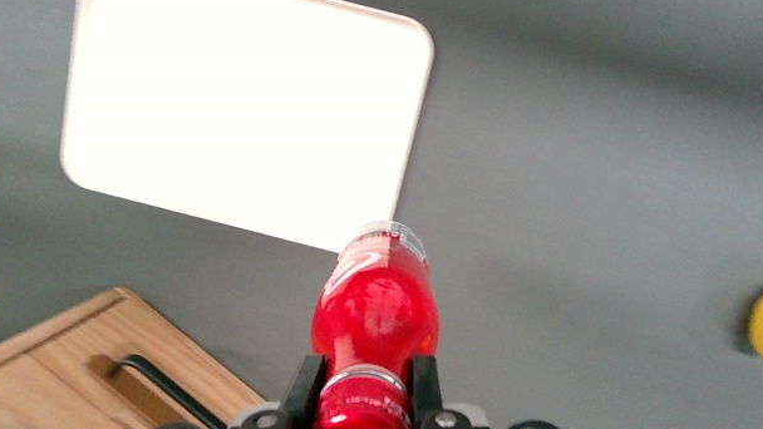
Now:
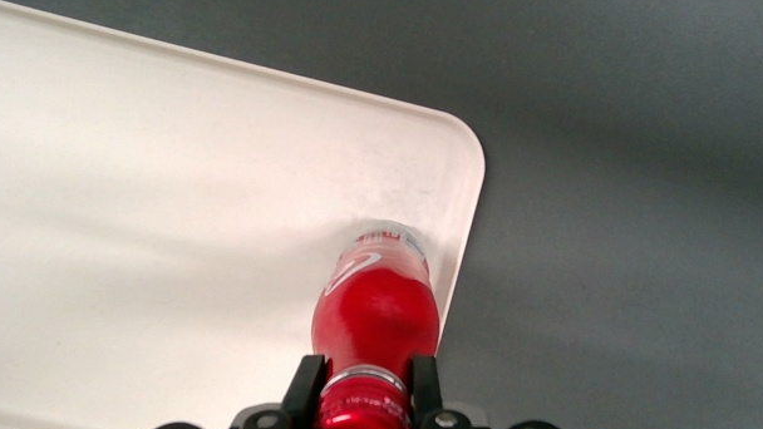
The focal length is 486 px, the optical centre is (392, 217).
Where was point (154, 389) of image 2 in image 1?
[240, 187]
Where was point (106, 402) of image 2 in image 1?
[212, 194]
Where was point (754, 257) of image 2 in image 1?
[602, 112]
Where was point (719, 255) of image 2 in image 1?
[579, 110]
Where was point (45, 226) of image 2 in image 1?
[180, 88]
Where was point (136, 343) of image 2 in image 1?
[229, 159]
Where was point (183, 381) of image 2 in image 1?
[256, 182]
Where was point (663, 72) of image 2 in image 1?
out of view
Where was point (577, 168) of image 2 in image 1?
[489, 54]
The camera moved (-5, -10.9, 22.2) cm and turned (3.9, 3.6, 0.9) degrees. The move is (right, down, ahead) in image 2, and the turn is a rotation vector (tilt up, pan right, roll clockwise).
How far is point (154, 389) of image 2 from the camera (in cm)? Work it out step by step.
Same point in image 1: (240, 187)
Lens distortion: small
Without the rotation = (240, 187) rotated by (-3.9, -3.6, -0.9) degrees = (206, 223)
Parallax in y = 223 - 389 = -166 px
Pixels from centre = 223 - 217 = 6 px
Depth = (focal length * move down - pixels from centre * move ahead) / parallax = (486 * (-10.9) - 6 * 22.2) / (-166) = (-5297.4 - 133.2) / (-166) = -5430.6 / (-166) = 32.7 cm
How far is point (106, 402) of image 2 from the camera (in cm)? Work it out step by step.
Same point in image 1: (212, 194)
Lens distortion: small
Without the rotation = (212, 194) rotated by (-3.9, -3.6, -0.9) degrees = (176, 230)
Parallax in y = 230 - 402 = -172 px
Pixels from centre = 230 - 217 = 13 px
Depth = (focal length * move down - pixels from centre * move ahead) / parallax = (486 * (-10.9) - 13 * 22.2) / (-172) = (-5297.4 - 288.6) / (-172) = -5586 / (-172) = 32.5 cm
